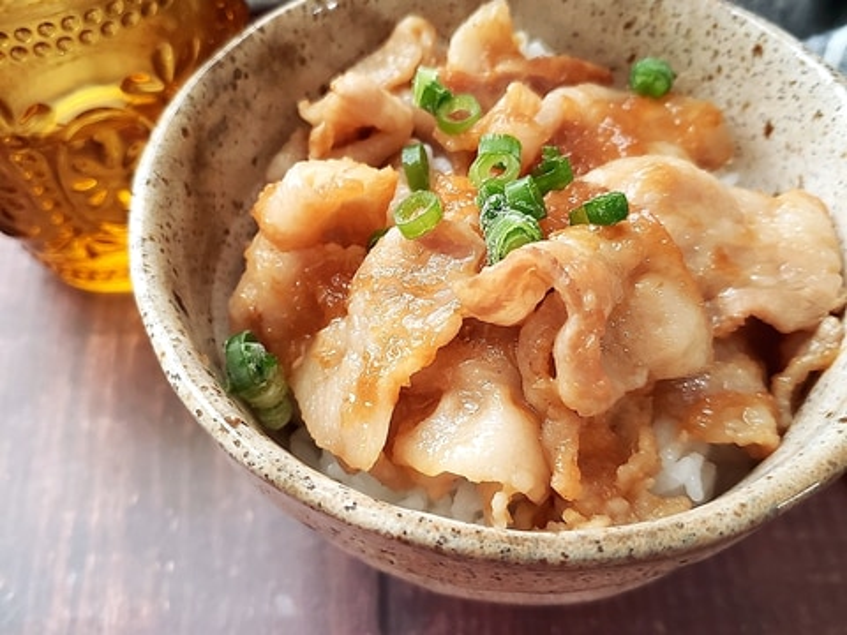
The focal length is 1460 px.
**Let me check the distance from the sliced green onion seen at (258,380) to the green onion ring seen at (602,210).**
approx. 61 millimetres

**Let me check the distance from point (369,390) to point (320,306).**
approx. 27 millimetres

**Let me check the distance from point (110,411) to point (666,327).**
approx. 121 millimetres

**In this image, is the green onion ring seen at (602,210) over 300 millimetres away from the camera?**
no

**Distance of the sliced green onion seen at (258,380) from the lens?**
approx. 235 millimetres

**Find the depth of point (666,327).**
approx. 225 millimetres

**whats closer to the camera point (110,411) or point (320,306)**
point (320,306)

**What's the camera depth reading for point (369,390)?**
approx. 224 millimetres

